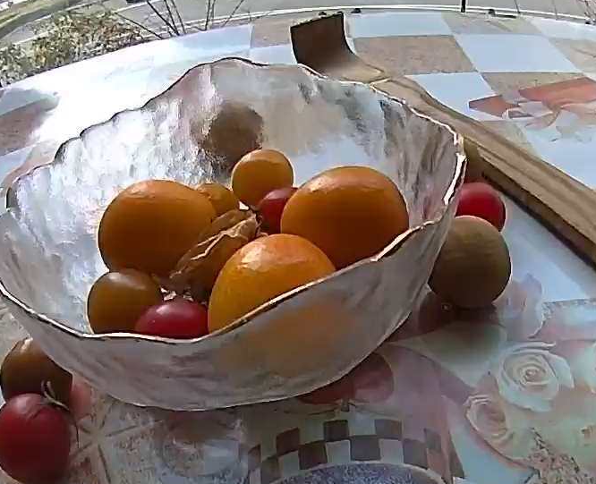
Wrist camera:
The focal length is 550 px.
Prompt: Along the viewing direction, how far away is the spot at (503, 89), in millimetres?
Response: Looks like 282 millimetres.

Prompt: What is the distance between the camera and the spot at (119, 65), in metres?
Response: Its depth is about 0.379 metres.

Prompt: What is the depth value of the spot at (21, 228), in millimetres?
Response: About 146 millimetres.

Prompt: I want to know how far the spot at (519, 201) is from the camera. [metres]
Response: Close to 0.198 metres.

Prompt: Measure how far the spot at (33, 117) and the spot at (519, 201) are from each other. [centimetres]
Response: Roughly 31.1 centimetres.

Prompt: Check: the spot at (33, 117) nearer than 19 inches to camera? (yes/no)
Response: Yes.

